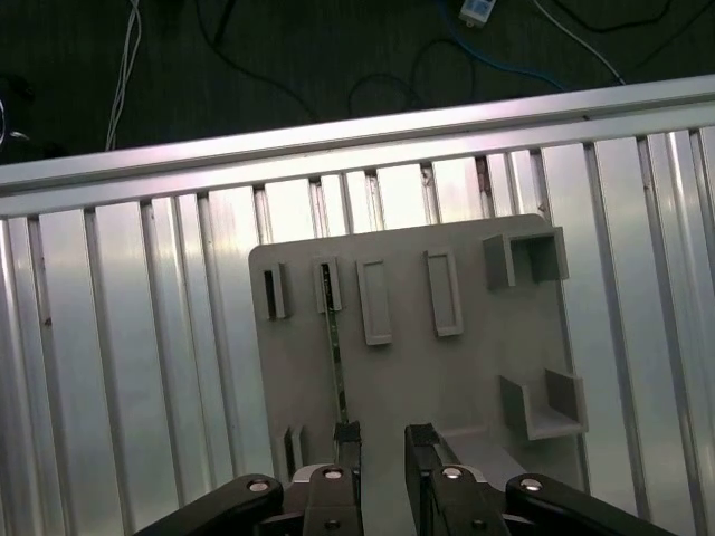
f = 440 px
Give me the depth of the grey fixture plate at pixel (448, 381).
30.2 cm.
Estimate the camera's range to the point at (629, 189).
31.7 cm.
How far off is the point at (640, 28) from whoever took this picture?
119.4 cm.
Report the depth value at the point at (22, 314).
30.5 cm.
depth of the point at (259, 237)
31.4 cm.
